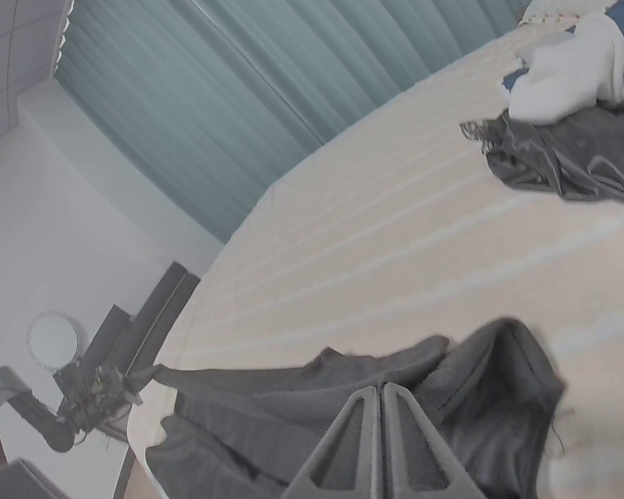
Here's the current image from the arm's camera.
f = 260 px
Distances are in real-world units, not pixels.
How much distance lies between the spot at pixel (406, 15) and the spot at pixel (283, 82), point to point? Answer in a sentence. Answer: A straight line from the spot at pixel (406, 15) to the spot at pixel (283, 82) would be 31.4 in long.
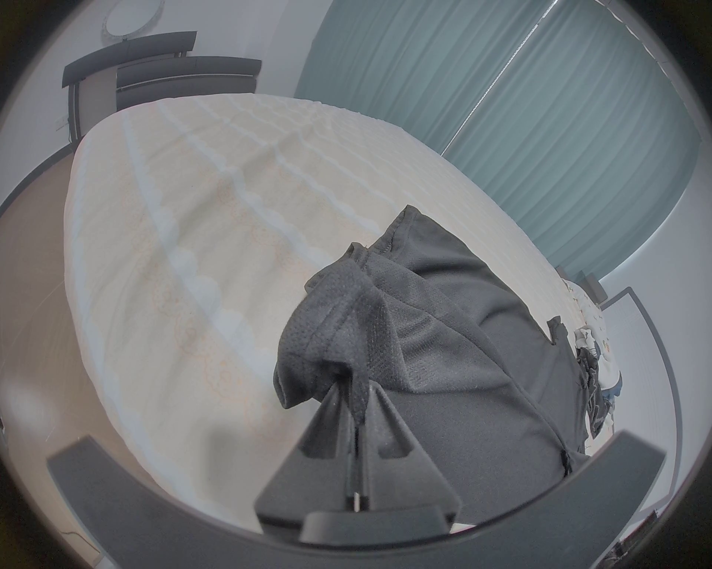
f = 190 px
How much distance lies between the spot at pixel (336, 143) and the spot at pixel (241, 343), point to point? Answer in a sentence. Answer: A straight line from the spot at pixel (336, 143) to the spot at pixel (241, 343) would be 14.6 in long.
